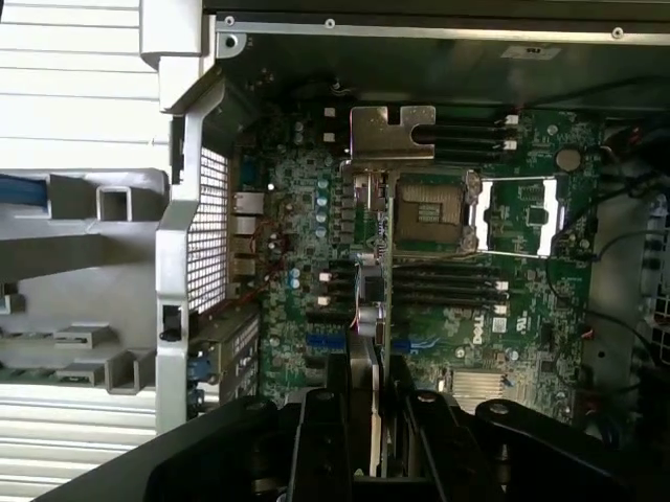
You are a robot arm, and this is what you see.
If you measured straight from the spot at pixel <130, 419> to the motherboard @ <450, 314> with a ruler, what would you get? 0.32 meters
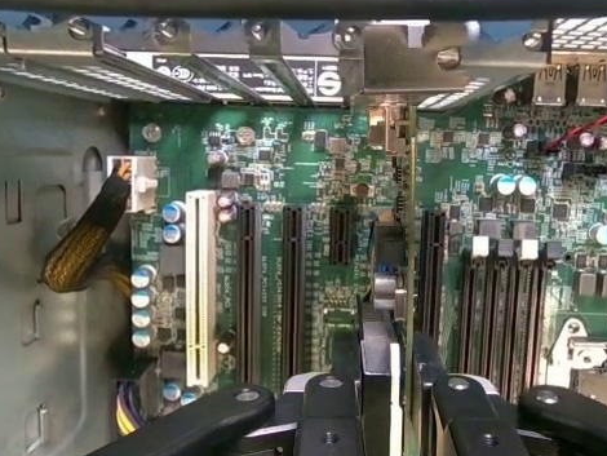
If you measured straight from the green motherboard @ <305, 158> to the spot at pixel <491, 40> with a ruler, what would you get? 0.13 meters
